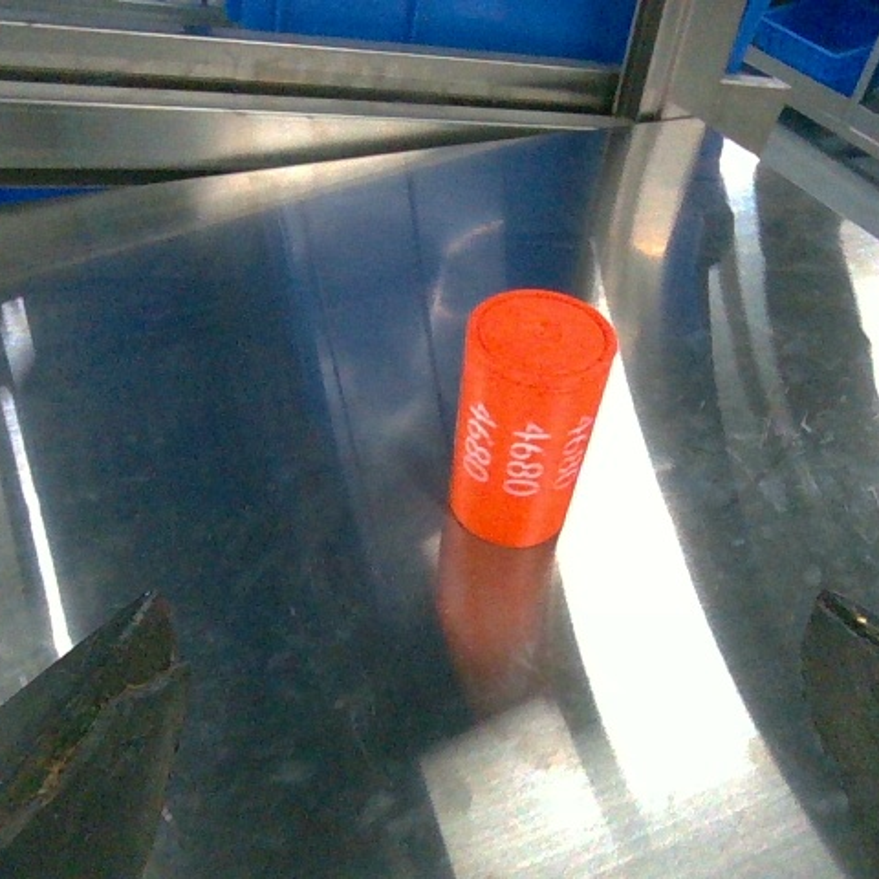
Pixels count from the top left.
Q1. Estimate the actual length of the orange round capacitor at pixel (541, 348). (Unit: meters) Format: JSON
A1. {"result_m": 0.095}

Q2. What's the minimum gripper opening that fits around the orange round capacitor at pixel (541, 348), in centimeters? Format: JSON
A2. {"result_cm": 4.5}

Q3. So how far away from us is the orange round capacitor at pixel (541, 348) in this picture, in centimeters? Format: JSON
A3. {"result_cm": 24.1}

